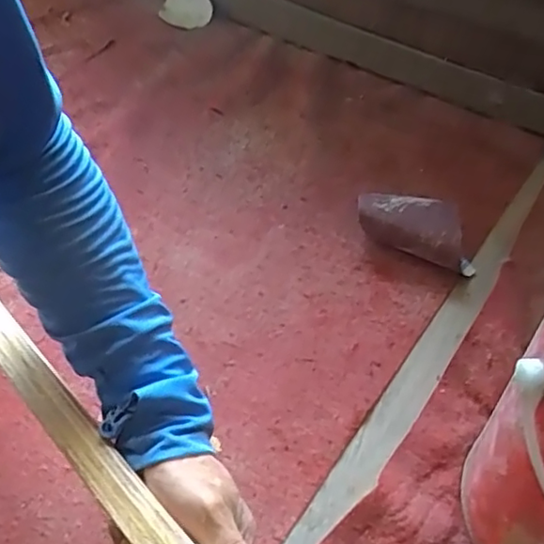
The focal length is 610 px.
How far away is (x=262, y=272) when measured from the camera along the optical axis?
63.0 cm

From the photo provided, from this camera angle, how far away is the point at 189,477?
1.200 ft

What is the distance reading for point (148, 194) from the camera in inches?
27.84

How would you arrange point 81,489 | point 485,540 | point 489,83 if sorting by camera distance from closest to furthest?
point 485,540 → point 81,489 → point 489,83

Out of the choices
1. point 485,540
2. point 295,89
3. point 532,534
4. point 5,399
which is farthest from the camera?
point 295,89

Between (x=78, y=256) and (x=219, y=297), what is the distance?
0.800 feet

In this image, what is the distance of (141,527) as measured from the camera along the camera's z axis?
0.351 m

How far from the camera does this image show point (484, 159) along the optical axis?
2.393 ft

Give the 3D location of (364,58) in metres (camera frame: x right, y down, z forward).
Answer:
(0.127, -0.293, 0.833)

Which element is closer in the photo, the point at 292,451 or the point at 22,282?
the point at 22,282

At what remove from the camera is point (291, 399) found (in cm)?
54.0

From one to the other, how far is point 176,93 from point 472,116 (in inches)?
15.66

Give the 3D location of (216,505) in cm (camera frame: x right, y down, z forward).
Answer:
(-3.3, 13.9, 36.0)

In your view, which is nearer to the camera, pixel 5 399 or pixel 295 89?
pixel 5 399

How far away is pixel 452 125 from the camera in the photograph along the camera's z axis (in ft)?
2.631

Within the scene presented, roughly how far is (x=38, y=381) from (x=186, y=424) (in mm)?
113

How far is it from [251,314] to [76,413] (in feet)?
0.765

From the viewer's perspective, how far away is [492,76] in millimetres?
750

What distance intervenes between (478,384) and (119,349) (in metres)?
0.323

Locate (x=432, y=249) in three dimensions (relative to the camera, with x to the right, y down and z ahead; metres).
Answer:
(0.162, -0.023, 0.610)

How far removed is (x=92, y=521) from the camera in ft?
1.595

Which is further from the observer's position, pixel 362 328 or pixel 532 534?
pixel 362 328

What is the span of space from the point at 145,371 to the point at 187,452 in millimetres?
58
